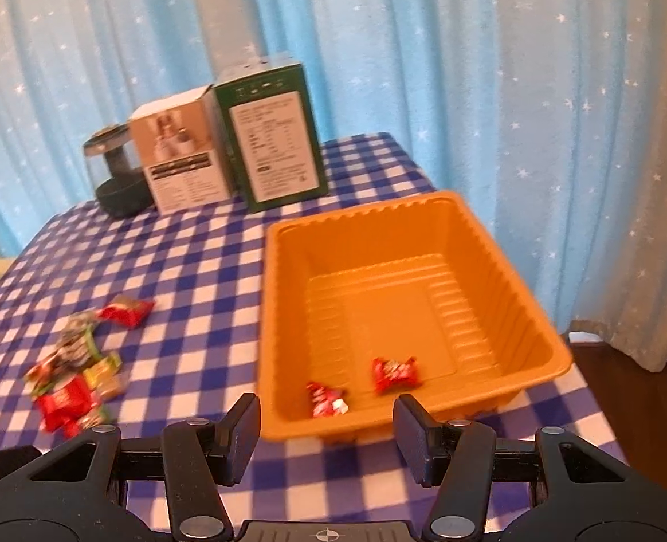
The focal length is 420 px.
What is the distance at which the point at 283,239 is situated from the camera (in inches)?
18.13

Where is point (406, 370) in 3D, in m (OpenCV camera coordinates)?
(0.059, 0.080, 0.337)

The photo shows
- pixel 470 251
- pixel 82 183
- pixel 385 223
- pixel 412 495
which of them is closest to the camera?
pixel 412 495

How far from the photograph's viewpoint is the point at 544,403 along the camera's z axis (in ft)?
0.99

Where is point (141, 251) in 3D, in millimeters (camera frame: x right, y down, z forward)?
(-293, -33, 613)

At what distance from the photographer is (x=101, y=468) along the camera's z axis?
0.07 meters

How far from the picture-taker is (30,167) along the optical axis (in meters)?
1.04

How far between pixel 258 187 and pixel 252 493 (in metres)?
0.44

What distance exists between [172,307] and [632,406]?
126.1 centimetres

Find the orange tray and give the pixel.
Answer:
[529,306]

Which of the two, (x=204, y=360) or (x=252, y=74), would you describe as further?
(x=252, y=74)

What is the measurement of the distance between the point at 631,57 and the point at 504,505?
3.036 ft

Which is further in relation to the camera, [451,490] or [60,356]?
[60,356]

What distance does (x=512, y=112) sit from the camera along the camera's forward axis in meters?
0.80

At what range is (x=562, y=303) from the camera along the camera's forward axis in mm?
1103

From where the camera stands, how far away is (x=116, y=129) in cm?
67.9

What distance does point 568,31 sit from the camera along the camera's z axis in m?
0.66

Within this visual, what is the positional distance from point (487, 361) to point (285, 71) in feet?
1.43
